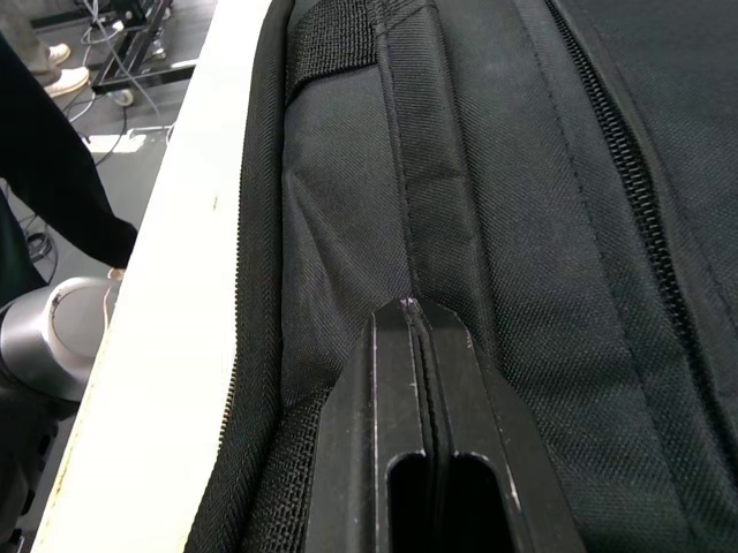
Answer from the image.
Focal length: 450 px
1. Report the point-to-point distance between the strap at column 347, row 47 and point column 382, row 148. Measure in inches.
1.8 inches.
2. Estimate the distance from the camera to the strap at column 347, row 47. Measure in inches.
5.7 inches.
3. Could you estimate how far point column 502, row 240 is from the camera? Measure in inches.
4.0 inches.
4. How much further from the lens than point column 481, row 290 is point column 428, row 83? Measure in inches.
1.2 inches.
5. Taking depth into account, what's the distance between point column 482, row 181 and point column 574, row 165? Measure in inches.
0.8 inches.
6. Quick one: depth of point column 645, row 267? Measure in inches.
3.6 inches.
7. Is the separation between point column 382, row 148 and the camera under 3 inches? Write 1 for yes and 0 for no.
0
